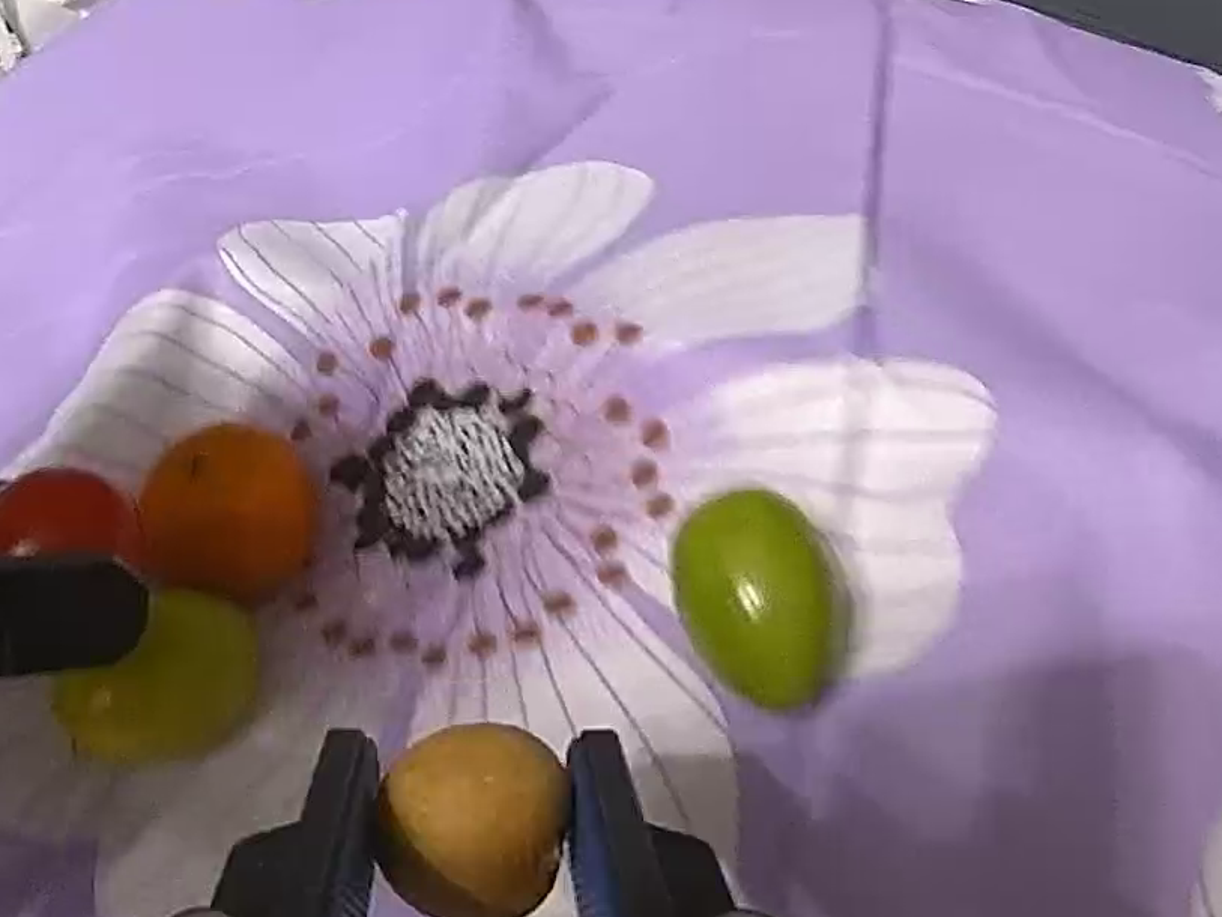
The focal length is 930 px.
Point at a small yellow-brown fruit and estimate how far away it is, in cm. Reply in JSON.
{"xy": [471, 832], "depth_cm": 10.3}
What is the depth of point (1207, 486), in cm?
15.5
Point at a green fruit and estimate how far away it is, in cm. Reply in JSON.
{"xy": [755, 581], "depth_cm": 16.8}
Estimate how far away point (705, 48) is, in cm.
33.2
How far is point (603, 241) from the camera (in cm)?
24.0
